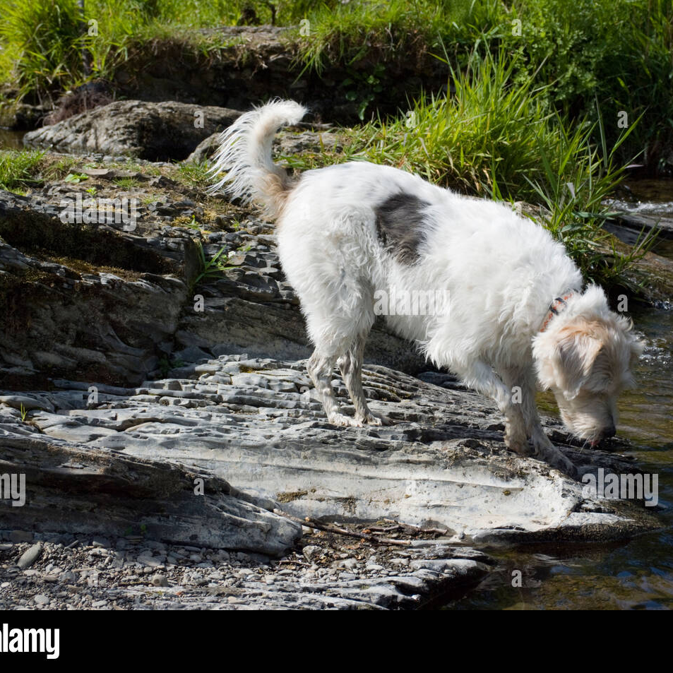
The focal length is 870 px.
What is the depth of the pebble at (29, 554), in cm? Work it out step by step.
Edge pixels: (18, 567), (42, 543)
Actual size ≈ 13.2 cm
Size in the image = sqrt((42 - 18)^2 + (567 - 543)^2) = 34 px
Distance from the camera = focal length * actual size / size in the image = 870 * 13.2 / 34 = 337.8 cm
